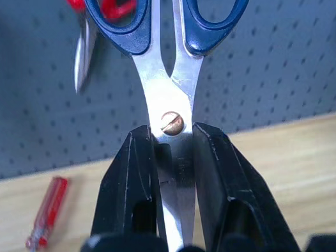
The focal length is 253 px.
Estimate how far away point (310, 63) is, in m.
0.312
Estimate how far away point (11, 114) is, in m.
0.290
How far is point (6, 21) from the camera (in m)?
0.226
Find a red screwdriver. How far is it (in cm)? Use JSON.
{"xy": [47, 212], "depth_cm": 28.8}
